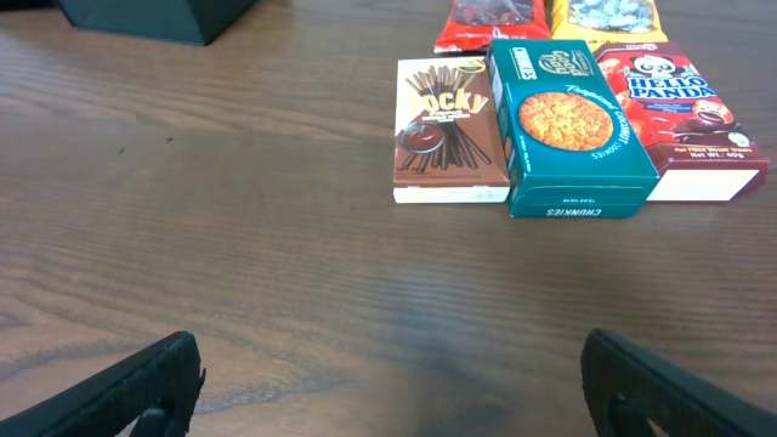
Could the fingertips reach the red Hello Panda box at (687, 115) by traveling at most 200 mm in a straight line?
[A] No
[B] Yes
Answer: [A] No
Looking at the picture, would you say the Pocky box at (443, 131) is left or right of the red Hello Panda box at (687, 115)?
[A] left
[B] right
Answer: [A] left
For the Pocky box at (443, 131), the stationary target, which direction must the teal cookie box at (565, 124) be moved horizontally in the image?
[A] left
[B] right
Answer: [A] left
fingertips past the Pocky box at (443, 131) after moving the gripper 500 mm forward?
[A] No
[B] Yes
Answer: [B] Yes
